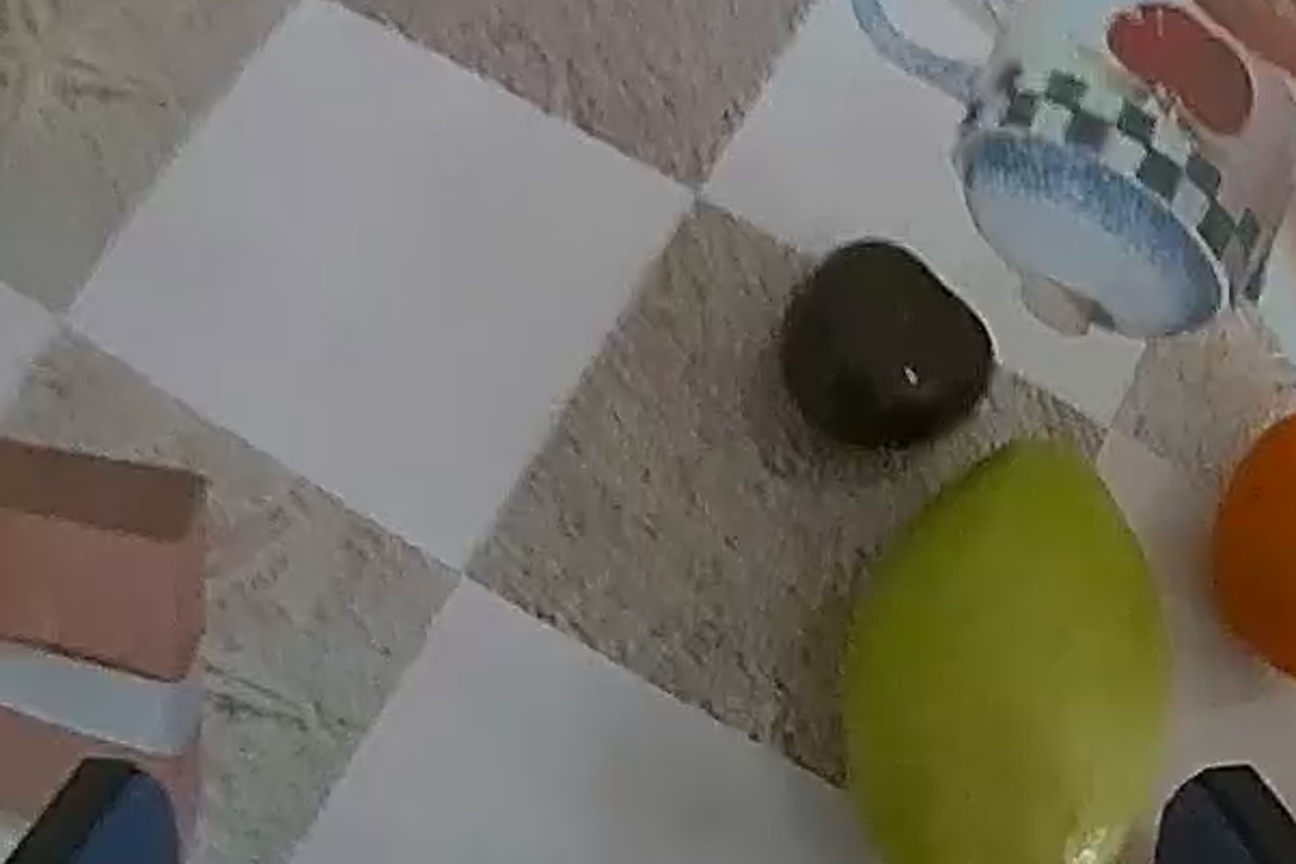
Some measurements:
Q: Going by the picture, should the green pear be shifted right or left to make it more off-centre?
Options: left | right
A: right
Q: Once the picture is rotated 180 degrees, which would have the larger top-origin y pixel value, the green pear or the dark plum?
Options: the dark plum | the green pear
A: the dark plum
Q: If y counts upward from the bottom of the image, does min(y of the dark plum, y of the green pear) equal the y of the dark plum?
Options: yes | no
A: no
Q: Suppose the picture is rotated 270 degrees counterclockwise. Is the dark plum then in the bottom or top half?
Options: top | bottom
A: bottom
